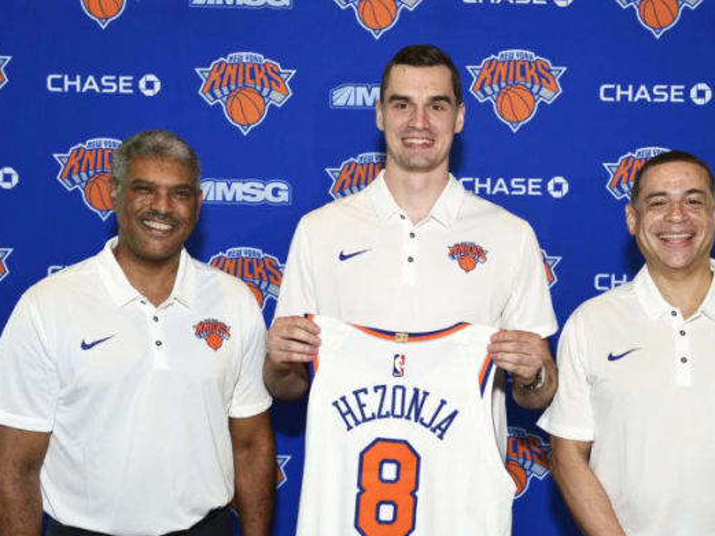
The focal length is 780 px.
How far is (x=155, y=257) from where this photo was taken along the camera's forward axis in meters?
2.20

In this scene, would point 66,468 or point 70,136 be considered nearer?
point 66,468

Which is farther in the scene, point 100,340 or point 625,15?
point 625,15

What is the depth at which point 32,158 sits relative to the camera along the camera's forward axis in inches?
122

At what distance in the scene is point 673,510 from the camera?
2.02m

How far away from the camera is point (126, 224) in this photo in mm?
2209

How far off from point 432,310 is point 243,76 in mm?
1360

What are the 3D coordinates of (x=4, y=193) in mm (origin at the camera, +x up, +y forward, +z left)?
(288, 3115, 1364)

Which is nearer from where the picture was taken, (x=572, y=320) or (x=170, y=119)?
(x=572, y=320)

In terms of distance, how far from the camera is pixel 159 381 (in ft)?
7.01

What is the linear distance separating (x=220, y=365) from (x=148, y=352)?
20 cm

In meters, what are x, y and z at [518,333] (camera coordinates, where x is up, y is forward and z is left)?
(-0.17, 1.99, -0.42)

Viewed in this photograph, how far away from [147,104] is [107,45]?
0.89 ft

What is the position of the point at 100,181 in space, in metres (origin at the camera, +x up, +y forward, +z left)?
(0.33, 3.08, 0.99)

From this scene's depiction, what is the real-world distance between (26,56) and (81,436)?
1.67 metres

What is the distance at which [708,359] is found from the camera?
6.64 feet

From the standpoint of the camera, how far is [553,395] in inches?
86.2

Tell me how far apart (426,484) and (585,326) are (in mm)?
624

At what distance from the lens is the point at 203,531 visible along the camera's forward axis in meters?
2.23

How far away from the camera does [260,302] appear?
305cm

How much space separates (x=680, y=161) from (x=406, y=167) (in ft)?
2.53
